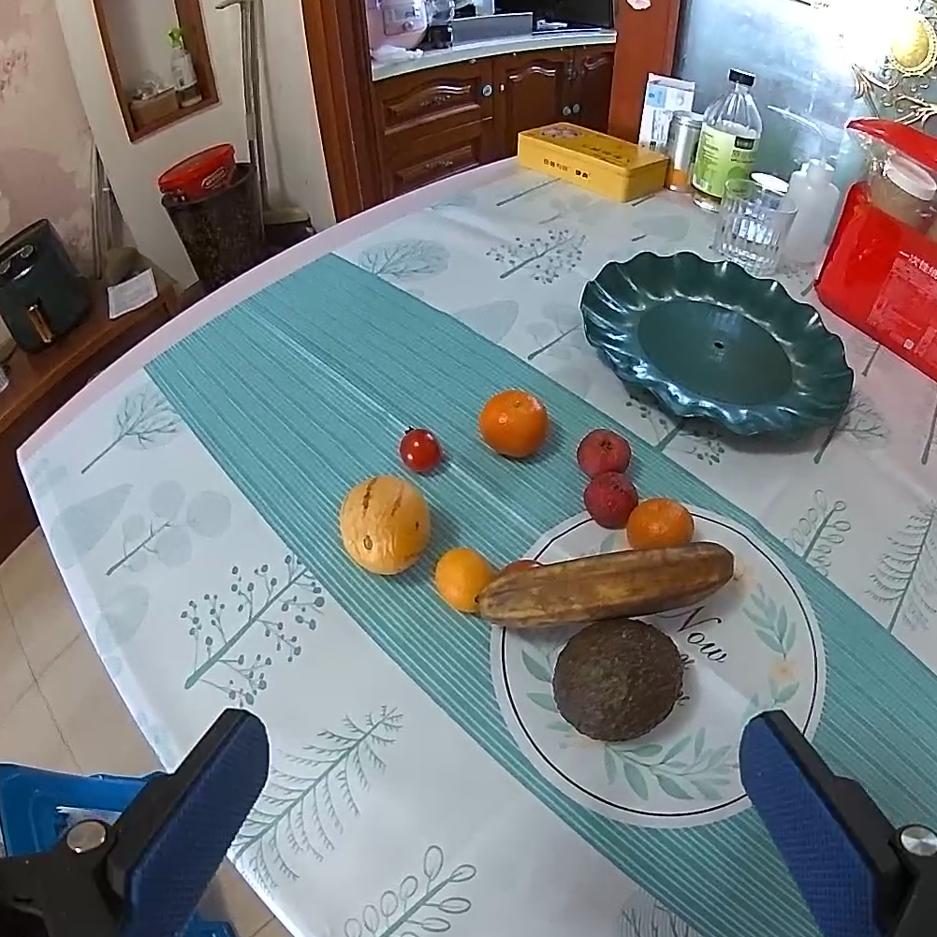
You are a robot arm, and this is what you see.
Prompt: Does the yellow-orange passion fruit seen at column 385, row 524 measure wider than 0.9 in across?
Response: yes

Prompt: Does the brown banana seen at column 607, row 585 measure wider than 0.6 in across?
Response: yes

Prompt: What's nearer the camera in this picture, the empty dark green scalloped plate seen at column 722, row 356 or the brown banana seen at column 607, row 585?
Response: brown banana

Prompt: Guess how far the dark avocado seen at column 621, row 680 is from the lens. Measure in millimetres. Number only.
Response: 249

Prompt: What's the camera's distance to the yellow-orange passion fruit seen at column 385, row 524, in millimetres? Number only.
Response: 305

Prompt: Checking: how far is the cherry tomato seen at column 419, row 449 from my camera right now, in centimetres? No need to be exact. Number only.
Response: 37

